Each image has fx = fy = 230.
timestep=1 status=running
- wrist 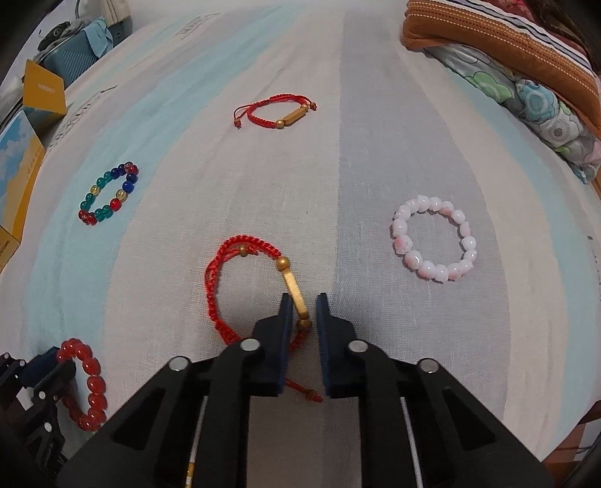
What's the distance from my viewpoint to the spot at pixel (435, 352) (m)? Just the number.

0.115

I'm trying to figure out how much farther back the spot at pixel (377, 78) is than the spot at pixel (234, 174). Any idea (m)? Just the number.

0.122

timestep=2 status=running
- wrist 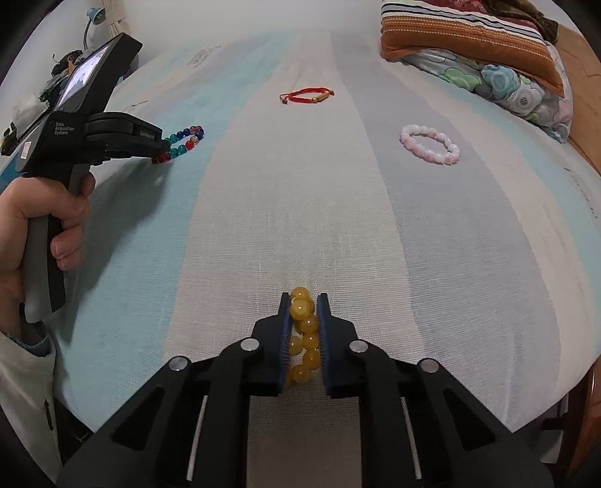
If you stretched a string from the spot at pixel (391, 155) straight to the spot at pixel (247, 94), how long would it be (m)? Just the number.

0.265

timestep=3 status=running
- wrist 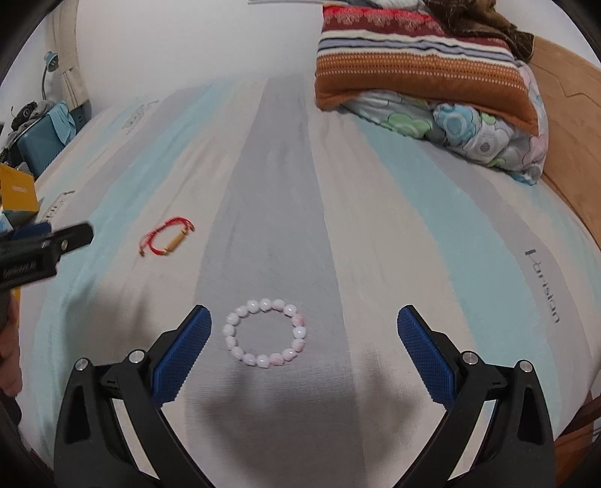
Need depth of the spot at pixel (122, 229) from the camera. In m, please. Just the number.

0.275

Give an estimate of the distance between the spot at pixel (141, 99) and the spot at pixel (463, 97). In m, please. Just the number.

1.265

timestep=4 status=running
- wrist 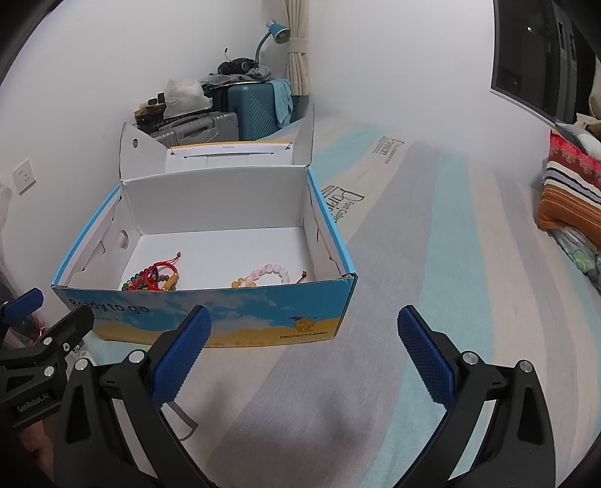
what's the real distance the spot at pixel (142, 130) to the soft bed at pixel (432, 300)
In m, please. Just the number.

0.948

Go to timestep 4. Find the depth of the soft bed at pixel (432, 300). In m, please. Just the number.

0.313

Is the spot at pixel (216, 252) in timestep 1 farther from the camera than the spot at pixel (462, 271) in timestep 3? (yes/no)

No.

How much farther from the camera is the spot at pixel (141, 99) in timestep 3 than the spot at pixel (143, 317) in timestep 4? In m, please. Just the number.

0.538

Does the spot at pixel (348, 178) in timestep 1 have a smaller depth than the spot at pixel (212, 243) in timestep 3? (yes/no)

Yes.

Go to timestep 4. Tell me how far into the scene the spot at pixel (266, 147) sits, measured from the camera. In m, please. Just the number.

0.554

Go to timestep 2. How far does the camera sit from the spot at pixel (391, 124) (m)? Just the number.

0.238

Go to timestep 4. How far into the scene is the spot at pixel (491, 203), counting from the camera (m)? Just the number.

0.620

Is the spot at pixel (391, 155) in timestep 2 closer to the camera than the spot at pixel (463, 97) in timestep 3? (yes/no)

Yes.

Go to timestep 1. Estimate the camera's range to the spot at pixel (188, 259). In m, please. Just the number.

0.128

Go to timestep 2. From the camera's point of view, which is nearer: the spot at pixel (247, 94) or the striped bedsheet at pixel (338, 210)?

striped bedsheet at pixel (338, 210)

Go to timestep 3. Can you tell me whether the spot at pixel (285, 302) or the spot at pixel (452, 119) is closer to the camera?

spot at pixel (285, 302)

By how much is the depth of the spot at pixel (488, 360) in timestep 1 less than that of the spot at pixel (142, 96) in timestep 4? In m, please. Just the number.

0.492

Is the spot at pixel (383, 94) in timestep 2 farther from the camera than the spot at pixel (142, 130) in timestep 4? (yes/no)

No.

